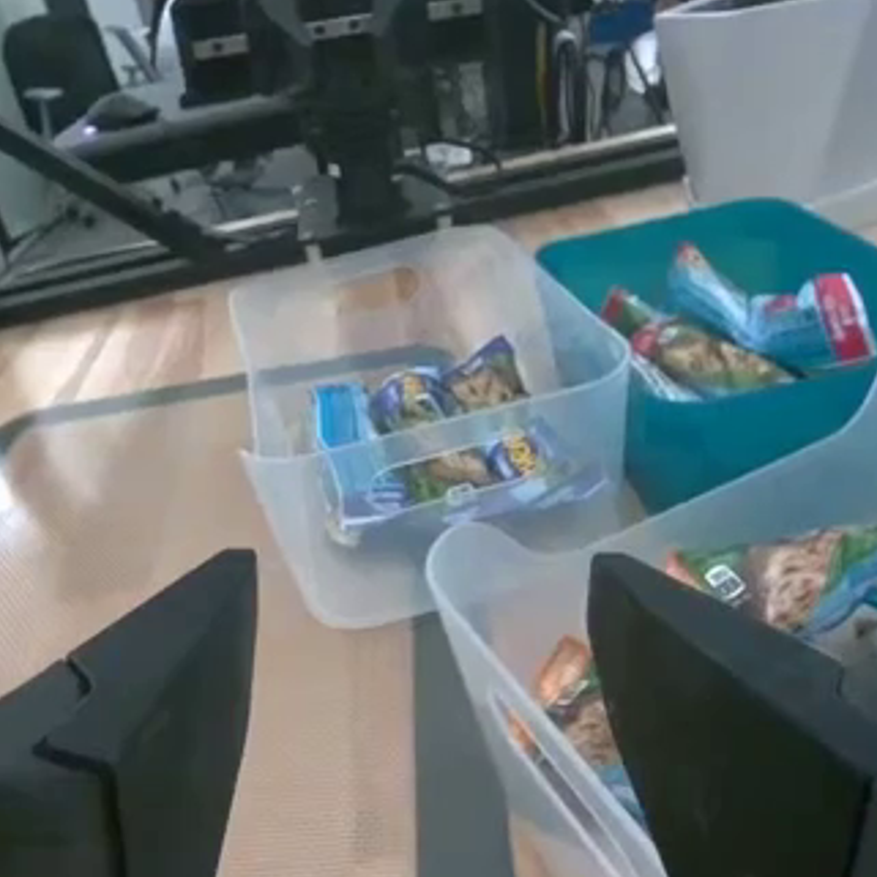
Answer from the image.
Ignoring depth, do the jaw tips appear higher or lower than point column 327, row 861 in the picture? higher
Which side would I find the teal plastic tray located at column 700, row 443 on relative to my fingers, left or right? right
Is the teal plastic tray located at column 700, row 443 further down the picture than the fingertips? no
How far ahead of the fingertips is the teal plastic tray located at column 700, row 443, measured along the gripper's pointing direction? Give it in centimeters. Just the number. 18
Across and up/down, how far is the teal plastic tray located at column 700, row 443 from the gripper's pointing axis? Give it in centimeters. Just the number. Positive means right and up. (11, -5)
